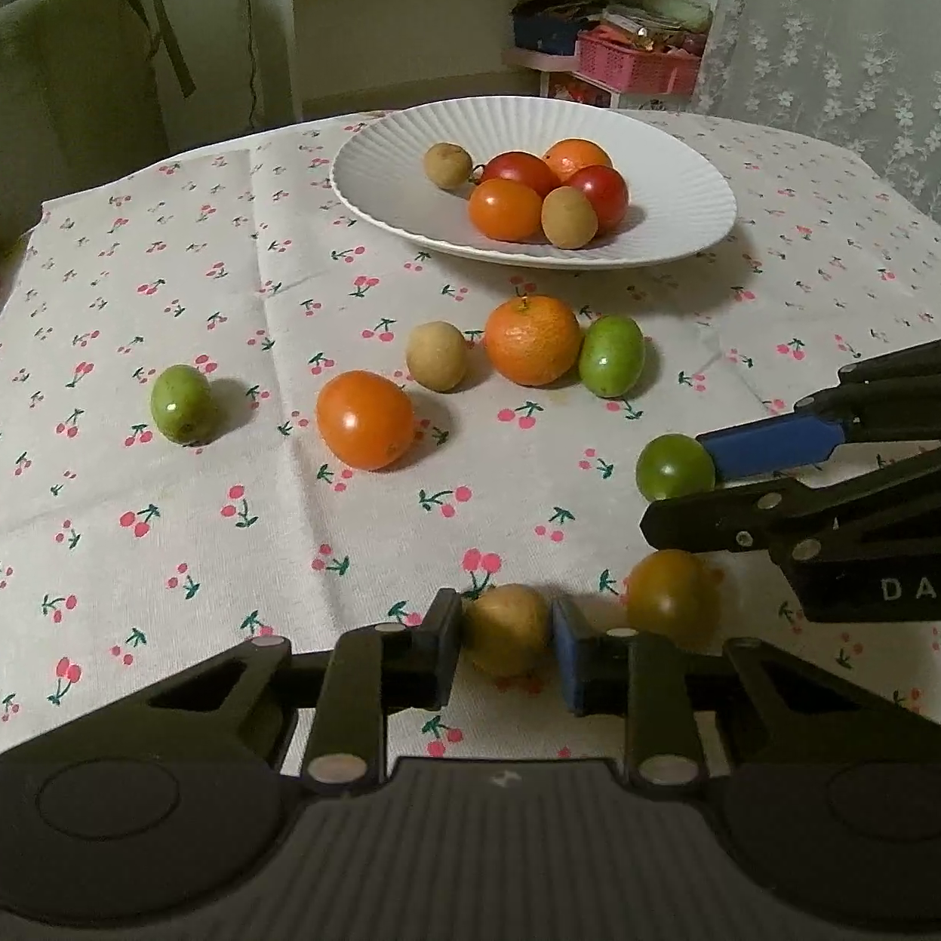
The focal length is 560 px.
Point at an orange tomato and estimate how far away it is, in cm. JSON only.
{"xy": [364, 414], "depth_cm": 17.9}
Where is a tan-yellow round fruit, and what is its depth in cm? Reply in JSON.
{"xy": [506, 625], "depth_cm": 14.1}
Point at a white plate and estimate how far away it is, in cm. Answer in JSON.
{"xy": [682, 207], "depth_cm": 26.2}
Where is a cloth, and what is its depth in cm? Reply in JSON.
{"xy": [91, 558], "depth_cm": 16.4}
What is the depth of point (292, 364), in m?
0.222
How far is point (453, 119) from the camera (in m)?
0.302
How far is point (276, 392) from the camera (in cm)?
21.3
